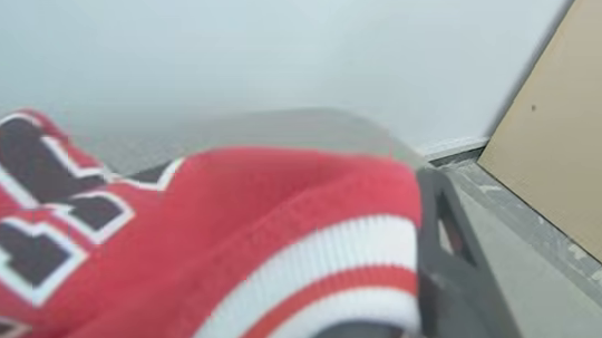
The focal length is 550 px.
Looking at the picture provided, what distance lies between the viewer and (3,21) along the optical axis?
0.516m

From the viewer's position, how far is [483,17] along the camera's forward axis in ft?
3.380

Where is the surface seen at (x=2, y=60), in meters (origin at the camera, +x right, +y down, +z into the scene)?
(-0.267, -0.098, 0.535)

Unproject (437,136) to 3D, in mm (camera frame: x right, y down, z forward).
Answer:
(315, -75, 1215)

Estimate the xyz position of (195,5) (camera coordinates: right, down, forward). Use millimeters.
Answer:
(-113, -182, 626)

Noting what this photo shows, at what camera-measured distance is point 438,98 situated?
3.662 feet

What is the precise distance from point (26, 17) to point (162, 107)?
191mm

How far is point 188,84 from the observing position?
0.687 meters

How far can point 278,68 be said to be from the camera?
0.768 m

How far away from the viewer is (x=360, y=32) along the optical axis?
2.727 ft

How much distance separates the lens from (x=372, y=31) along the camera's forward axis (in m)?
0.848

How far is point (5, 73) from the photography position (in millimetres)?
545

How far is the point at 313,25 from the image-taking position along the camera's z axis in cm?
76.1
